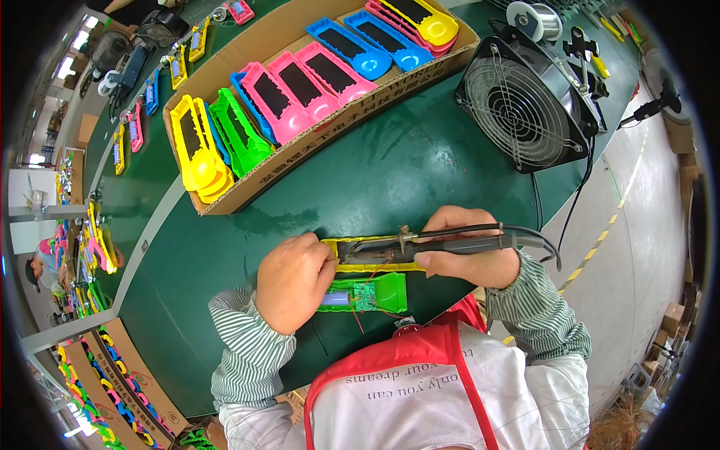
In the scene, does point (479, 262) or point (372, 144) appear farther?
point (372, 144)

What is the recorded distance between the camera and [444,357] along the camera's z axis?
0.205 metres

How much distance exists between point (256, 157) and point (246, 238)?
0.406 ft

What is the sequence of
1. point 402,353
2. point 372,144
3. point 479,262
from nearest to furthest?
point 479,262 < point 402,353 < point 372,144

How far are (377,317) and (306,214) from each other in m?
0.171

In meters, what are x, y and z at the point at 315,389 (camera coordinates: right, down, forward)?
(-0.048, 0.184, 0.219)

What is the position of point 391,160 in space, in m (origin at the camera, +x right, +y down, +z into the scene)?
(0.045, -0.092, 0.290)

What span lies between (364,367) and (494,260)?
0.177m

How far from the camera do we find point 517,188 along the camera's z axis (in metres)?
0.277

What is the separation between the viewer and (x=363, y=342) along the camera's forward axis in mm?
312

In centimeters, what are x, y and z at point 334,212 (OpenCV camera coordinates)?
(-3.0, -2.4, 30.1)

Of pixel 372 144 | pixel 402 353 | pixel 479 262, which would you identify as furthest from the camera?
pixel 372 144

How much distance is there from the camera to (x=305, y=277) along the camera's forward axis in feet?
0.707

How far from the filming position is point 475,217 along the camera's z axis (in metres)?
0.189

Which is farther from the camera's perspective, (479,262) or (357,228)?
(357,228)

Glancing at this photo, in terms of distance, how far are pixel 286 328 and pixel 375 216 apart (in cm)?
17.2

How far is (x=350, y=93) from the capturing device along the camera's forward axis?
0.269m

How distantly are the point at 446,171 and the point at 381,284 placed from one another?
0.567 ft

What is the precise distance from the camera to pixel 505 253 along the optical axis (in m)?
0.185

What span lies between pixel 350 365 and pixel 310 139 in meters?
0.257

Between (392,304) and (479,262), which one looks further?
(392,304)

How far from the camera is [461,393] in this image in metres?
0.174

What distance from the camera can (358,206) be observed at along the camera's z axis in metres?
0.297
